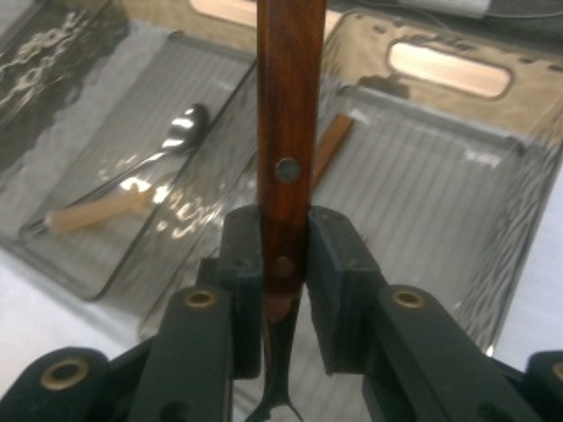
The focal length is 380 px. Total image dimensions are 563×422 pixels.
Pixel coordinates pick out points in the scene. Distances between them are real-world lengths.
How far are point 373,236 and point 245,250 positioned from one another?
22.2 centimetres

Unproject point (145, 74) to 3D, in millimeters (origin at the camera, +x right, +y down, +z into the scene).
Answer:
(-136, -136, 369)

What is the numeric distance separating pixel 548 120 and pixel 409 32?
0.355 feet

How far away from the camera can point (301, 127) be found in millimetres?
79

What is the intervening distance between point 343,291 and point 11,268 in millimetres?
331

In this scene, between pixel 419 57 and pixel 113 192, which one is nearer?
pixel 419 57

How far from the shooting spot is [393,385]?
0.212ft

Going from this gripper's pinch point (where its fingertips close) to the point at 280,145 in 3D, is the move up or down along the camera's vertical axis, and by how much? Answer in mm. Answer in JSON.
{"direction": "up", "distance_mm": 20}

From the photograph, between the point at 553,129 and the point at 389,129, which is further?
the point at 389,129

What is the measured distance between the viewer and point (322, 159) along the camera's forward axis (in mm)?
304

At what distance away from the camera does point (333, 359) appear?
0.244 ft

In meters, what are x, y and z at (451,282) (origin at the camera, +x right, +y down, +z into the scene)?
(0.114, 0.048, 0.268)

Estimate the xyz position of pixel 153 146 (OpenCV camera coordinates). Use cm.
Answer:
(-11.4, -5.7, 33.3)

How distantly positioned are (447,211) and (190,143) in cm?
20.7

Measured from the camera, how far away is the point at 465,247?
0.277 m

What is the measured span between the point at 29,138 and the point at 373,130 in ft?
0.910

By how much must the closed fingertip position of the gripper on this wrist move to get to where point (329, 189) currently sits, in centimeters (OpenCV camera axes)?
(3.8, -2.4, 19.1)

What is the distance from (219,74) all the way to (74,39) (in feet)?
0.451

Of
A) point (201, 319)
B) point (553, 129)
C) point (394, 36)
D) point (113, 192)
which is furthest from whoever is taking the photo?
point (113, 192)

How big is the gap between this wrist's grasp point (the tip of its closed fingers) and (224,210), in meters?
0.196

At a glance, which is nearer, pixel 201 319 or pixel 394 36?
pixel 201 319

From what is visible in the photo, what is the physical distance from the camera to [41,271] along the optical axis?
296 millimetres

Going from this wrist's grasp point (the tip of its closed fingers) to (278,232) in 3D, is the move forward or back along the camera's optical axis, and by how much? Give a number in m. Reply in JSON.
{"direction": "back", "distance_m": 0.026}

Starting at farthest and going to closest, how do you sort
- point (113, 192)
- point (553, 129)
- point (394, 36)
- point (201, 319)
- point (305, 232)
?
point (113, 192) → point (394, 36) → point (553, 129) → point (305, 232) → point (201, 319)

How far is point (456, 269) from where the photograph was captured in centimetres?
27.1

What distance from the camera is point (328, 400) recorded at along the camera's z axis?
0.798 feet

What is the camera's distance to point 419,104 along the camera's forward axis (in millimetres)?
321
